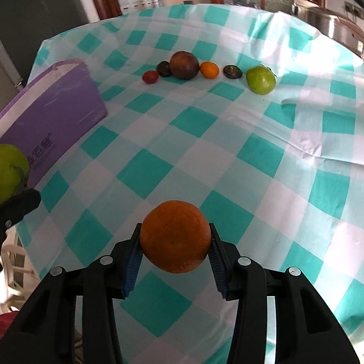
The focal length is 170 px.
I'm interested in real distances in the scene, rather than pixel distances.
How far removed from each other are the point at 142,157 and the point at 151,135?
0.041 metres

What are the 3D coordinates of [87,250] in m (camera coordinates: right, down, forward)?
(-0.115, 0.083, 0.177)

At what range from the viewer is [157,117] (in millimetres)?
271

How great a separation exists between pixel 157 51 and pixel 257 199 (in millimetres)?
447

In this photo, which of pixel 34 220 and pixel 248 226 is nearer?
pixel 248 226

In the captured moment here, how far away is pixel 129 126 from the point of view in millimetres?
270

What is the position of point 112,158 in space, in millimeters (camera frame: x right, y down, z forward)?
(-102, -35, 239)

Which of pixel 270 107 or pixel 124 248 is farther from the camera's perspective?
pixel 270 107

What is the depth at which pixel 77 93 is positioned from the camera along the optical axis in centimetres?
21.6

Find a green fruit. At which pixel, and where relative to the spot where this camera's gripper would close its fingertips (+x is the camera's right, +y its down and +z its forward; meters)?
[260,80], offset (0.144, -0.223, 0.117)

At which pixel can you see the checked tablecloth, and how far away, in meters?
(230,140), 0.232 meters

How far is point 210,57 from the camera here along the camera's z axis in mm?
332

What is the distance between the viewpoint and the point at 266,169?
0.669ft

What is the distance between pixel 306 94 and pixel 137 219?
13.45 inches

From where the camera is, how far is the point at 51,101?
18.6cm

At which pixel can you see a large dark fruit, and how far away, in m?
(184,65), 0.289 m

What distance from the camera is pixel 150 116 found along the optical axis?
10.85 inches

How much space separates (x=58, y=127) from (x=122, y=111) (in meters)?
0.124

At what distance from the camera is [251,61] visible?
0.982 ft

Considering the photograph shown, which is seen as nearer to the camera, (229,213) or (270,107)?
(229,213)

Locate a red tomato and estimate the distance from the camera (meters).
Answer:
(150, 76), 0.319 meters
